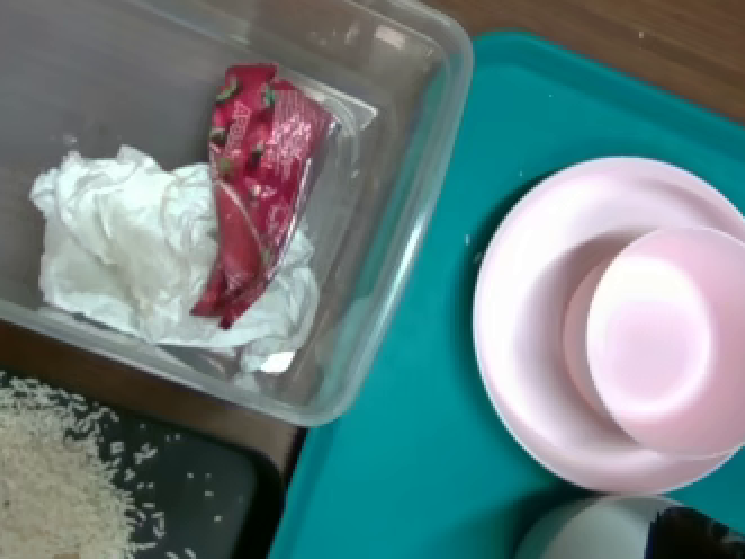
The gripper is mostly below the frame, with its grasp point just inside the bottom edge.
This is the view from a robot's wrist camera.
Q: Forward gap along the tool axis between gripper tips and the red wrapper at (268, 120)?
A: 11.2 inches
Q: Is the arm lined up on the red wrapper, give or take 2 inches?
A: yes
